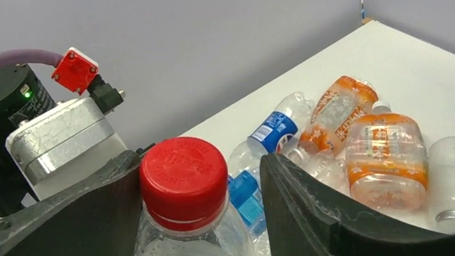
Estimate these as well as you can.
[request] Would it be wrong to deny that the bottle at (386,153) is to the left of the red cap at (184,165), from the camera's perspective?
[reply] no
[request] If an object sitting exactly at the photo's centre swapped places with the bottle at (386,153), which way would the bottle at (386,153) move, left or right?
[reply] left
